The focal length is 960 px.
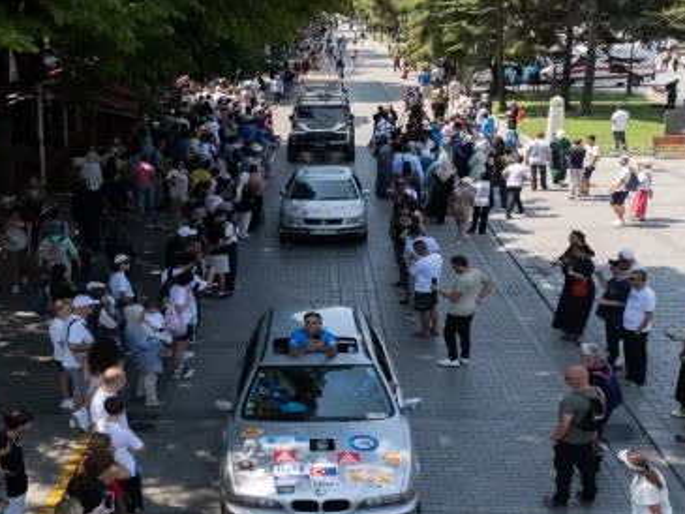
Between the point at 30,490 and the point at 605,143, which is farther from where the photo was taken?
the point at 605,143

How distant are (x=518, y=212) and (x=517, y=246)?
10.0 ft

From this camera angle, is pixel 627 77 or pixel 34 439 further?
pixel 627 77

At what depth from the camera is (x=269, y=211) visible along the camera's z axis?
22342 millimetres

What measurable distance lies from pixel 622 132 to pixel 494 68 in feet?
50.7

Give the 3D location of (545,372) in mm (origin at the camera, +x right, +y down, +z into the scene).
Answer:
(2511, 1430, 12106)

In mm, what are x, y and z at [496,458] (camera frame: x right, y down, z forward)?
(1523, 1999, 9678)

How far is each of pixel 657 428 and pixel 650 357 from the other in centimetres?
238

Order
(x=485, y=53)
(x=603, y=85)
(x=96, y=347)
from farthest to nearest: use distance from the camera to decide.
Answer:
(x=603, y=85), (x=485, y=53), (x=96, y=347)

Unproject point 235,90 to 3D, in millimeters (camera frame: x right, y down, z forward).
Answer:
(-4565, -7084, 40869)

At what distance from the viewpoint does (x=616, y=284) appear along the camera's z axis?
11.5 metres

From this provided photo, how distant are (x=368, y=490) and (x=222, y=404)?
1627mm

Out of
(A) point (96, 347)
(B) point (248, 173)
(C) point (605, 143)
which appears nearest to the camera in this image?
(A) point (96, 347)

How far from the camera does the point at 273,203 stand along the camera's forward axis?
23.2 m

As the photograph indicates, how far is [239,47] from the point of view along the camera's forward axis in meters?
21.5

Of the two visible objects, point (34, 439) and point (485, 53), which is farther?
point (485, 53)

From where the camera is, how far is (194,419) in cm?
1056

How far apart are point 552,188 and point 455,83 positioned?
63.9 ft

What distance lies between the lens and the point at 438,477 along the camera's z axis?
9.26m

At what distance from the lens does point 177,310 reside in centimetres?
1152

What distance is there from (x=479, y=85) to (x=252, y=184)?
1328 inches

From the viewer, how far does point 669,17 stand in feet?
120

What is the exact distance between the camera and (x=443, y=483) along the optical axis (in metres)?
9.14
